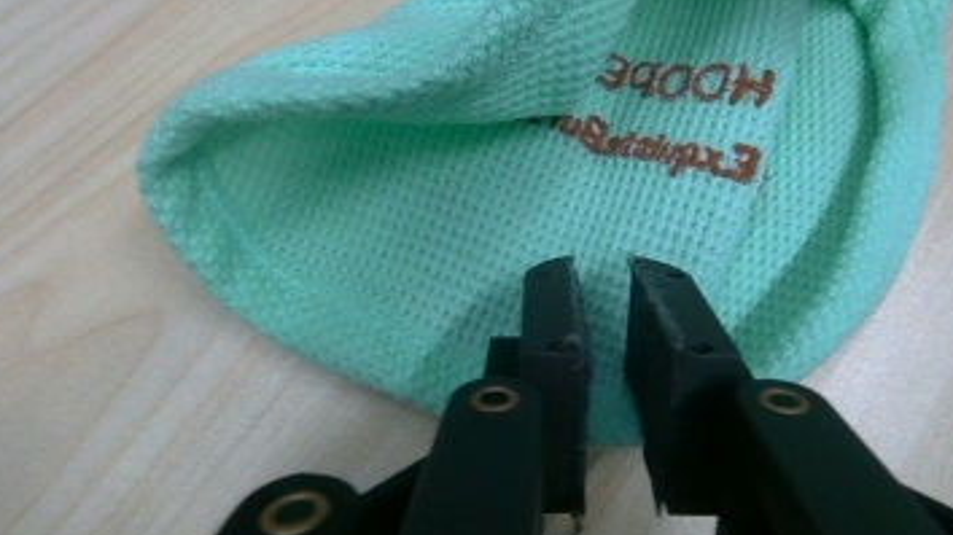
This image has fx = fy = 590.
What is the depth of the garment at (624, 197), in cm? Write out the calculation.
Physical span ≈ 14.5 cm
Edge pixels: (146, 197), (924, 197)
Apparent span = 924 - 146 = 778 px
Depth = focal length × physical span / apparent span = 590 × 14.5 / 778 = 11.0 cm
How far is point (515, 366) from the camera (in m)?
0.077
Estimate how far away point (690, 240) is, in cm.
10.0
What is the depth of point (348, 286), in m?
0.096
